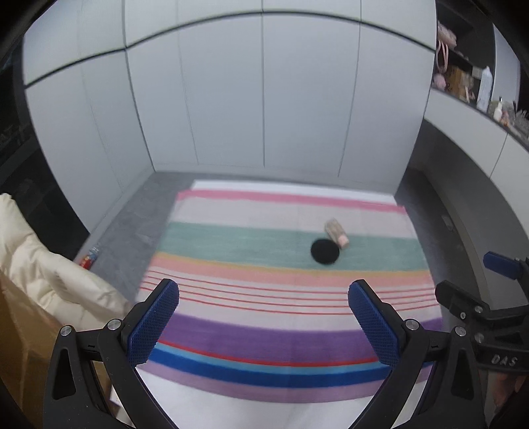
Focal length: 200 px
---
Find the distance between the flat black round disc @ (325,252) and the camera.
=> It's about 13.8 inches away.
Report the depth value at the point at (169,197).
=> It's about 46.9 inches away.
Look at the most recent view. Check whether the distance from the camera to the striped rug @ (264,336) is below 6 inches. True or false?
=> false
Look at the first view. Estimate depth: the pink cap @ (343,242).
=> Looks like 13.8 inches.
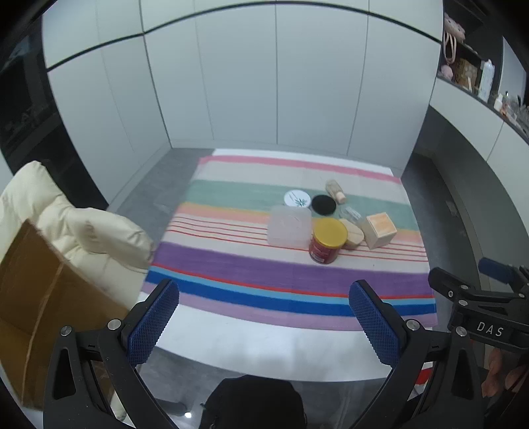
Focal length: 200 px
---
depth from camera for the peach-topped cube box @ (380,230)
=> The depth is 12.9 inches.
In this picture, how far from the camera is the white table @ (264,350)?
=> It's roughly 10.1 inches from the lens.
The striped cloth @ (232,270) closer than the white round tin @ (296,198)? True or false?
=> true
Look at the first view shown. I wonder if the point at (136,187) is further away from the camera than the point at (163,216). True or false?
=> true
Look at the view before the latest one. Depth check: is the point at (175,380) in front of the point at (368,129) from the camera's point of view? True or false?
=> true
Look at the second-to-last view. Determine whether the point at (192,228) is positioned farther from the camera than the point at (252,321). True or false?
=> true
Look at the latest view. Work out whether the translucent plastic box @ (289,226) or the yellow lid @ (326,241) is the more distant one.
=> Farther: the translucent plastic box
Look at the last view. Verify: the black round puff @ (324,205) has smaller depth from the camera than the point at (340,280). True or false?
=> false
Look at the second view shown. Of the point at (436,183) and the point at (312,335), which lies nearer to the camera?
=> I'd say the point at (312,335).
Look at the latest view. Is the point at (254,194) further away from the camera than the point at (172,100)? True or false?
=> false
